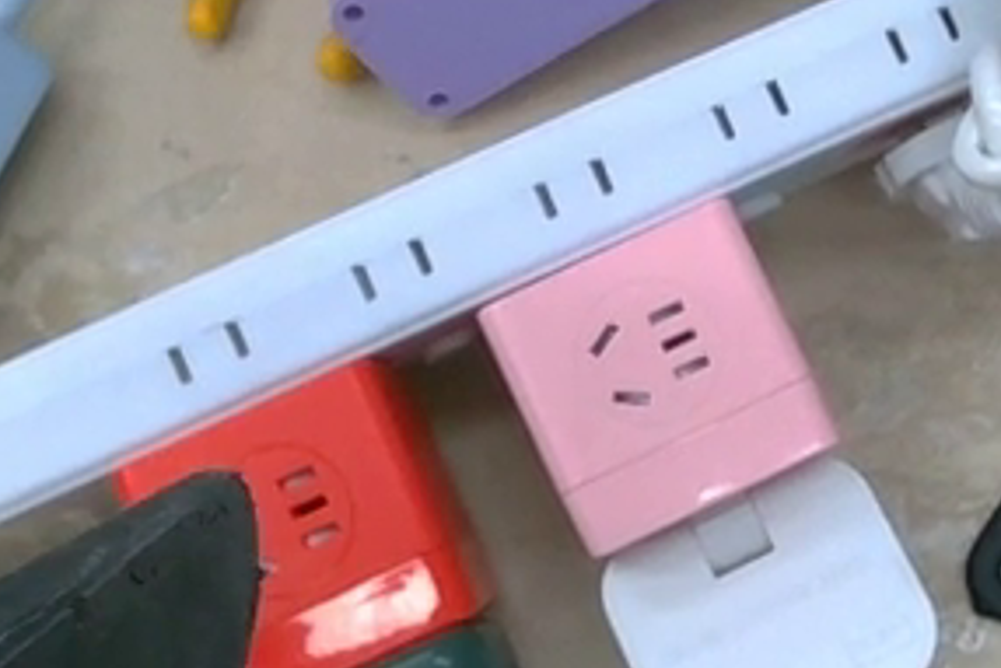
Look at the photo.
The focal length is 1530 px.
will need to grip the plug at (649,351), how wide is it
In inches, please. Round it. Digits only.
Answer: 2
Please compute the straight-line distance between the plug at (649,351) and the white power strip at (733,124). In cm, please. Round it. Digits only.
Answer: 5
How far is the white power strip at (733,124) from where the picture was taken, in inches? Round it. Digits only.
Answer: 13
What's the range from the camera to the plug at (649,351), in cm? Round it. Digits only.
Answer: 32
